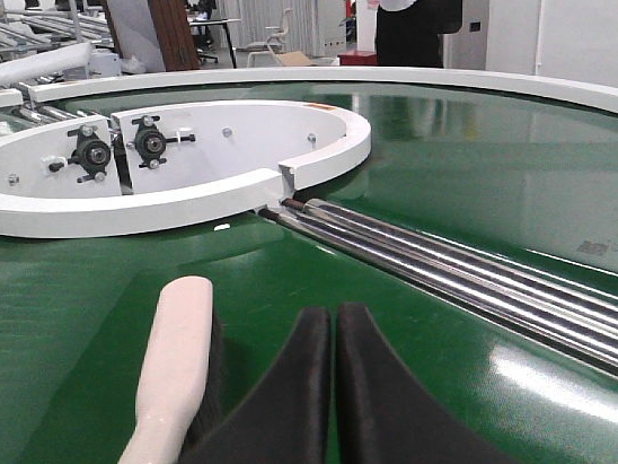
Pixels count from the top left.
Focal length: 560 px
<question>Camera distance of point (390, 453)?
A) 0.12 m
B) 0.08 m
C) 0.19 m</question>
<answer>B) 0.08 m</answer>
<question>What's the camera's distance to the broom at (176, 373)?
A) 0.19 m
B) 0.31 m</question>
<answer>B) 0.31 m</answer>
<question>how far is it the broom at (176, 373) to point (121, 14)
A) 1.08 m
B) 4.38 m
C) 2.17 m
D) 8.81 m</question>
<answer>C) 2.17 m</answer>
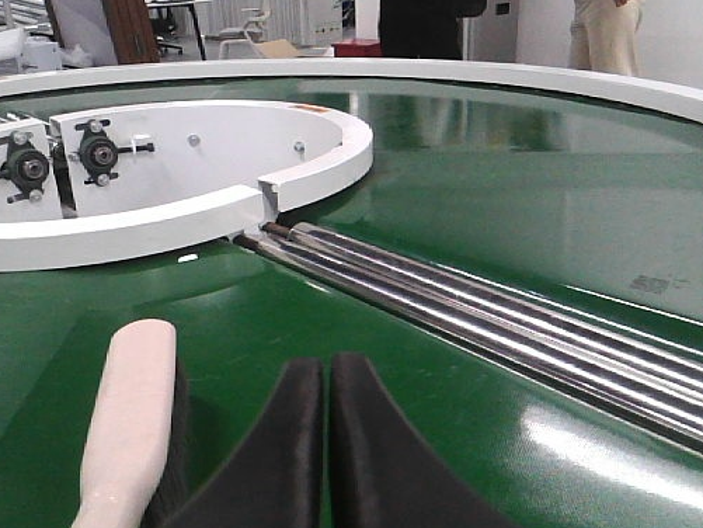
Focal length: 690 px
<question>Camera distance of the broom at (131, 424)?
A) 0.14 m
B) 0.21 m
C) 0.47 m
D) 0.31 m</question>
<answer>D) 0.31 m</answer>
<question>What's the camera's distance to point (564, 79)?
A) 1.30 m
B) 0.72 m
C) 0.40 m
D) 0.22 m</question>
<answer>A) 1.30 m</answer>
<question>how far is it point (587, 332) to point (515, 299)
A) 0.03 m
B) 0.06 m</question>
<answer>B) 0.06 m</answer>
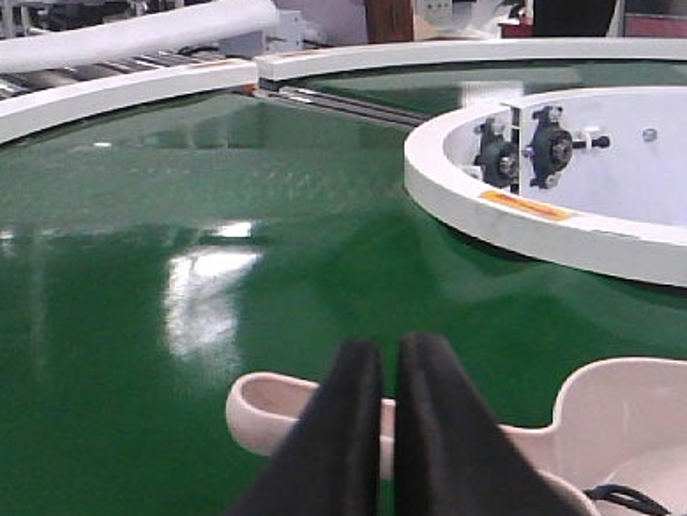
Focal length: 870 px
<question>Camera distance of point (392, 228)?
A) 0.50 m
B) 0.74 m
C) 1.08 m</question>
<answer>B) 0.74 m</answer>
<question>What's the camera's distance to point (452, 440)?
A) 0.57 m
B) 0.17 m
C) 0.09 m
D) 0.31 m</question>
<answer>C) 0.09 m</answer>
<question>how far is it point (452, 440) to point (407, 207)
A) 0.71 m
B) 0.32 m
C) 0.47 m</question>
<answer>A) 0.71 m</answer>
